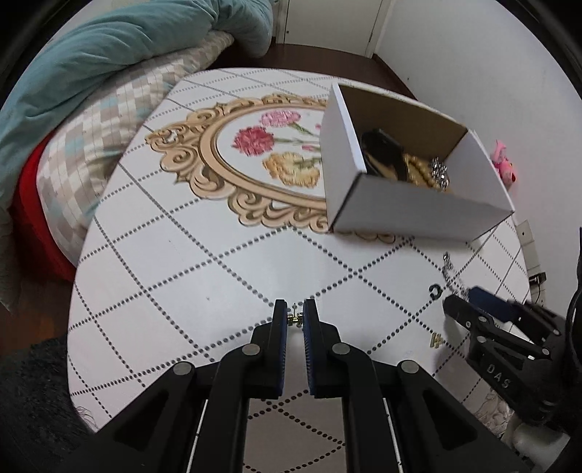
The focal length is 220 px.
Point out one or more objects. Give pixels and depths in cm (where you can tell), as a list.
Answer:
- teal duvet (109, 47)
- small gold earring (294, 317)
- flower medallion (269, 153): 20.5 cm
- ring (434, 291)
- round table (182, 277): 15.0 cm
- box (418, 215): 14.8 cm

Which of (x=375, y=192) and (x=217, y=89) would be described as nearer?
(x=375, y=192)

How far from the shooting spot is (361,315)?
0.154 m

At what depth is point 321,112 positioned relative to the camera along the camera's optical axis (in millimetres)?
245

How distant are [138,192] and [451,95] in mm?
1355

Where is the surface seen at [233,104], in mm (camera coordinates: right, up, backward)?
(-76, 182, -236)

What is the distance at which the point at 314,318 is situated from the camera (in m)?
0.106

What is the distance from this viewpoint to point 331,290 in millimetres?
159

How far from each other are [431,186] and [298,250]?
6.84 inches

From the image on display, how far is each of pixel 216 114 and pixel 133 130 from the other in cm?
13.6

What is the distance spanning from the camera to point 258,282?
0.510 ft

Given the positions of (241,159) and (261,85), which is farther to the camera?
(261,85)

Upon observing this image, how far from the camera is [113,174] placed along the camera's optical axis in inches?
7.00

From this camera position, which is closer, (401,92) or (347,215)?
(347,215)

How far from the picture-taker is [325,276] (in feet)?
0.533

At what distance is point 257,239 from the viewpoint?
0.168m

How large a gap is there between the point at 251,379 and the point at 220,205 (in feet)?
0.472

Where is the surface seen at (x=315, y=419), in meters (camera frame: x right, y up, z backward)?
(0.016, -0.119, -0.121)
